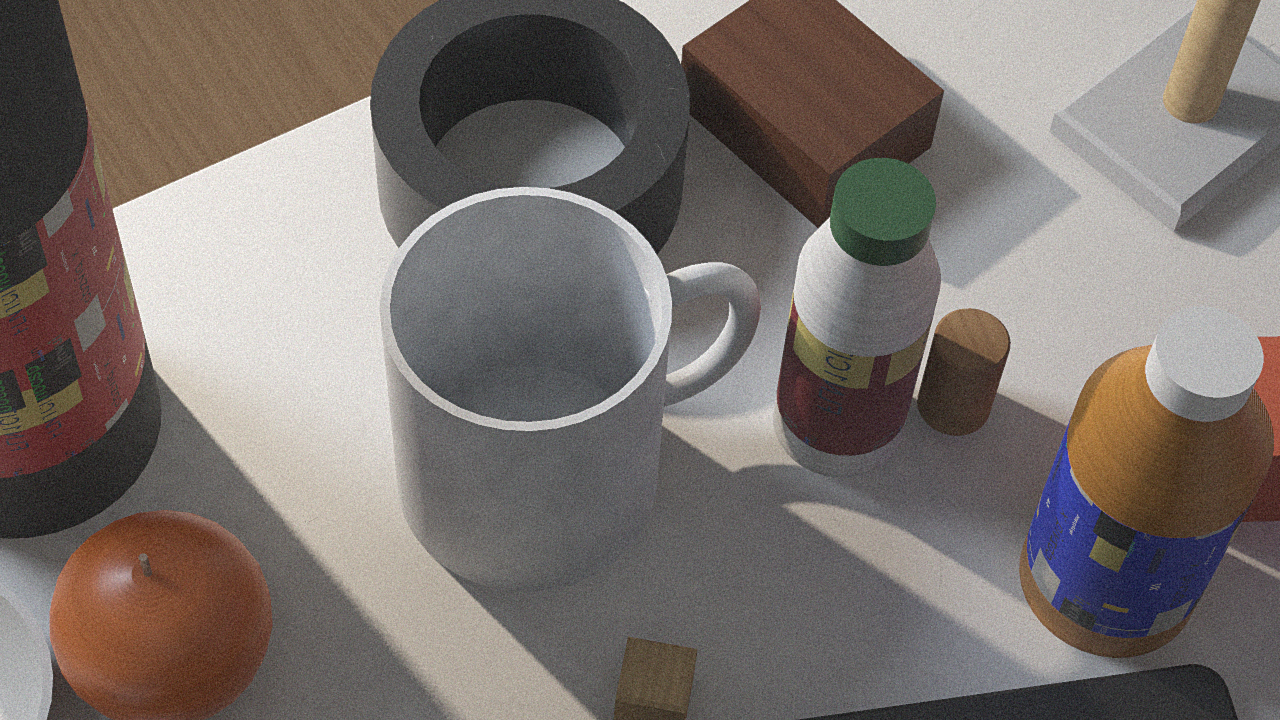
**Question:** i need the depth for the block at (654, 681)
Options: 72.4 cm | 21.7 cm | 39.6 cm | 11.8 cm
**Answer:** 72.4 cm

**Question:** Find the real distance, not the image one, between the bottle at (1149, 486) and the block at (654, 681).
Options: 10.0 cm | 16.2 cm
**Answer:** 16.2 cm

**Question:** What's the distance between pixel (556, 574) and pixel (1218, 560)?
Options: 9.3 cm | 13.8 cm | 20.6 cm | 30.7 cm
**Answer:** 20.6 cm

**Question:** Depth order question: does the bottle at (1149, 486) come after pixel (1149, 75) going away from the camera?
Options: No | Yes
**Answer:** No

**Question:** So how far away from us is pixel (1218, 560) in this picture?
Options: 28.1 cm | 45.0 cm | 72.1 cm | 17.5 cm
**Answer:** 72.1 cm

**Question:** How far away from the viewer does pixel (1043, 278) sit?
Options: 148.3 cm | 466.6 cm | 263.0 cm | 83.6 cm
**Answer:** 83.6 cm

